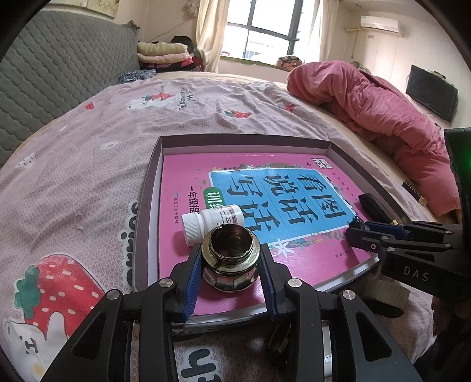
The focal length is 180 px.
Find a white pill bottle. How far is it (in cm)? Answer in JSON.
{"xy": [197, 224], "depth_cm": 13.1}
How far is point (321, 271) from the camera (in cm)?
13.6
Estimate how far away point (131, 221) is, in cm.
15.7
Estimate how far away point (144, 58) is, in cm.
114.2
